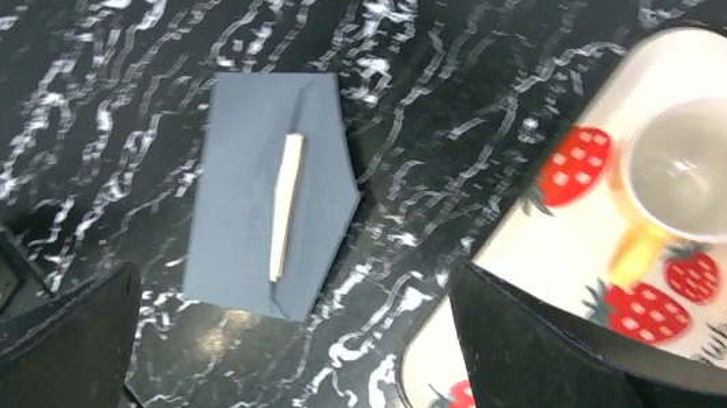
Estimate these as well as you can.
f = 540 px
Question: If we only count the gripper's forward direction, how far is the yellow mug from the fingertips?
[A] 2.0 inches
[B] 3.7 inches
[C] 6.7 inches
Answer: [C]

Question: how far is the cream strawberry-printed tray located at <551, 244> in front of gripper along the direction its pointing
[A] 3.2 inches
[B] 5.9 inches
[C] 10.7 inches
Answer: [B]

Question: side-to-side offset of the yellow mug from fingertips
[A] right: 10.3 inches
[B] left: 10.3 inches
Answer: [A]

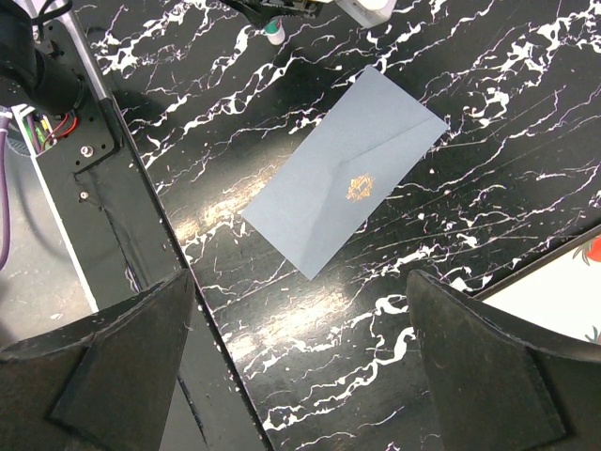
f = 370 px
Question: If we only count the gripper's forward direction, how far is the small gold emblem from the fingertips?
[A] 4.8 inches
[B] 13.6 inches
[C] 2.8 inches
[D] 8.1 inches
Answer: [D]

Question: how far is the envelope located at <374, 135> in front of gripper along the direction its pointing
[A] 4.9 inches
[B] 9.8 inches
[C] 6.9 inches
Answer: [B]

Question: side-to-side offset of the small gold emblem from fingertips
[A] left: 2.5 inches
[B] right: 2.5 inches
Answer: [B]

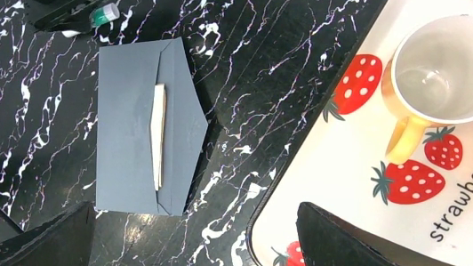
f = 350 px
Question: If we only count the gripper's forward direction, how far is the letter located at <455, 210> from the fingertips?
[A] 3.9 inches
[B] 0.4 inches
[C] 1.8 inches
[D] 0.8 inches
Answer: [A]

Question: how far is the strawberry-print tray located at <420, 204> in front of gripper along the direction its pointing
[A] 6.4 inches
[B] 1.9 inches
[C] 4.3 inches
[D] 2.9 inches
Answer: [C]

Question: side-to-side offset of the strawberry-print tray from fingertips
[A] left: 8.8 inches
[B] right: 8.8 inches
Answer: [B]

